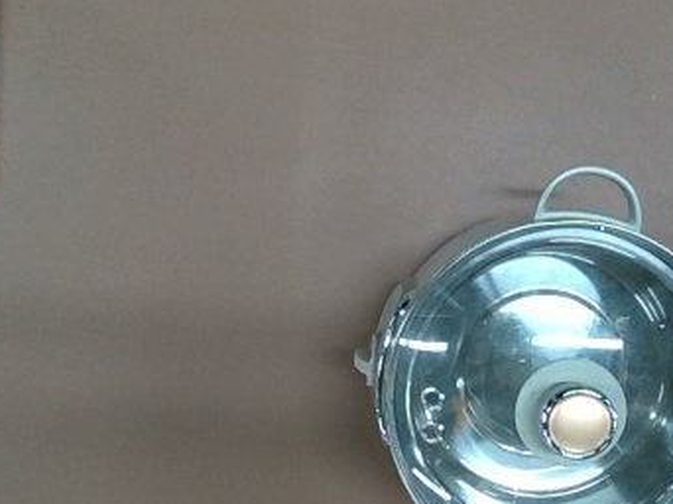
larger camera distance the spot at pixel (636, 235) or the spot at pixel (48, 60): The spot at pixel (48, 60).
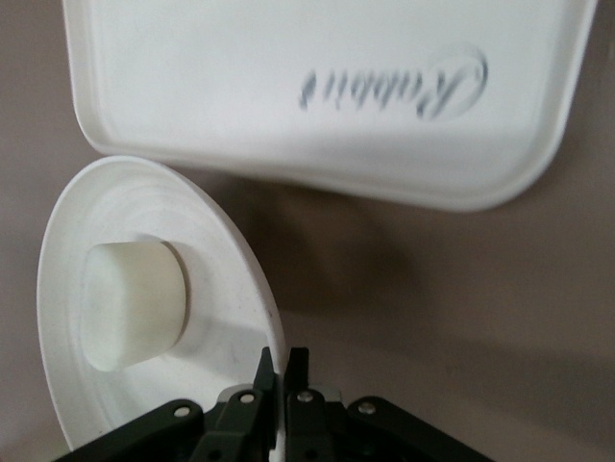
larger camera distance the spot at pixel (184, 136) or the spot at pixel (600, 165): The spot at pixel (184, 136).
